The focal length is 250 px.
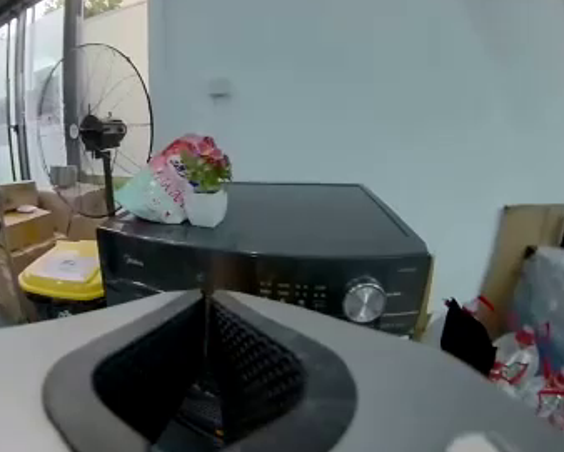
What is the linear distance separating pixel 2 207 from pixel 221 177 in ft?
4.560

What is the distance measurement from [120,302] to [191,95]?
92.4 cm

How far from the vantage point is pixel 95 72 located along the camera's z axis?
795 millimetres

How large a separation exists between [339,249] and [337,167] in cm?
72.1

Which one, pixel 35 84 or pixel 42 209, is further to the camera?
pixel 35 84

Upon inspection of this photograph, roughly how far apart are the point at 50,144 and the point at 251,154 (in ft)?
5.521

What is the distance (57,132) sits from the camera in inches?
51.64

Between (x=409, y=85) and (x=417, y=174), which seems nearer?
(x=409, y=85)

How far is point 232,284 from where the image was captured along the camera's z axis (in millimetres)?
397

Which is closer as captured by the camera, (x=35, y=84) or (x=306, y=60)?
(x=306, y=60)

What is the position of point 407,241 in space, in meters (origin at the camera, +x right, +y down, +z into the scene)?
(0.203, 0.029, 0.417)

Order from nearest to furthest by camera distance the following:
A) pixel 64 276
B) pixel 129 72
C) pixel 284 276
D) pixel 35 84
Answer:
pixel 284 276
pixel 64 276
pixel 129 72
pixel 35 84

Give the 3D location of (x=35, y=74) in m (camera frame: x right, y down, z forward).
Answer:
(-1.990, -1.195, 1.182)

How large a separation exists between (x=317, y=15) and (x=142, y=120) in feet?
2.913

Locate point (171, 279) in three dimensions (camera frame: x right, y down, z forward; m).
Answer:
(-0.185, 0.098, 0.411)

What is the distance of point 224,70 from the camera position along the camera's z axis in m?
0.933

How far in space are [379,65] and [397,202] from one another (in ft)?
1.828

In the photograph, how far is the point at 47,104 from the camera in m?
1.224

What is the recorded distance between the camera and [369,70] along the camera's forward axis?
0.900 meters

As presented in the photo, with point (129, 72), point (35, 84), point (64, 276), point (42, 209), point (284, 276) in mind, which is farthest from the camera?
point (35, 84)

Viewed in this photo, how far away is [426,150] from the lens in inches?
39.15

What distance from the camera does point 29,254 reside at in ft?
2.762

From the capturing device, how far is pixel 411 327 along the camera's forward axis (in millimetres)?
410
